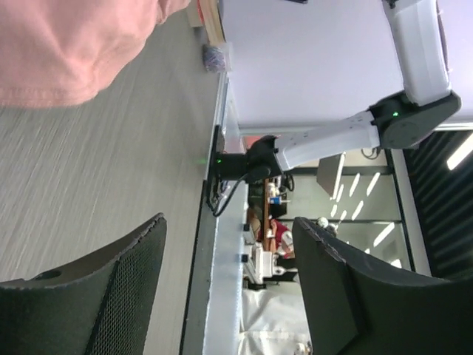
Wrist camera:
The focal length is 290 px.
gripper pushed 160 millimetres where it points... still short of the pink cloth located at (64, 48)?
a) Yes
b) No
b) No
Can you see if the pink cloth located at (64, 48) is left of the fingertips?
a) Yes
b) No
a) Yes
